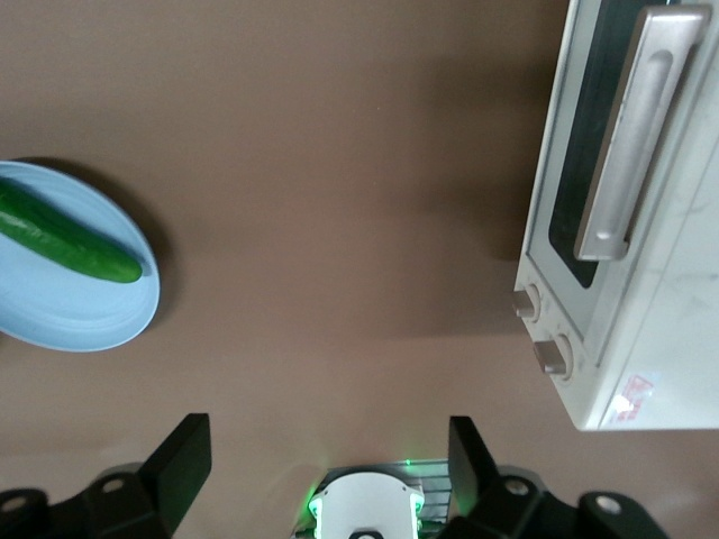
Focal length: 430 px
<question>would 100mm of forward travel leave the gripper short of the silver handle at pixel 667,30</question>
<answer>no</answer>
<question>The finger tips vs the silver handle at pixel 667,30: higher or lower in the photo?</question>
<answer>lower</answer>
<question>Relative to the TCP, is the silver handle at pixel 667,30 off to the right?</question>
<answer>yes</answer>
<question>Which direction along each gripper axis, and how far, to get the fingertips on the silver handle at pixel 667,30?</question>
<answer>right by 150mm; up by 157mm; forward by 65mm</answer>
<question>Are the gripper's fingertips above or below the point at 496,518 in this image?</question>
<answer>above</answer>
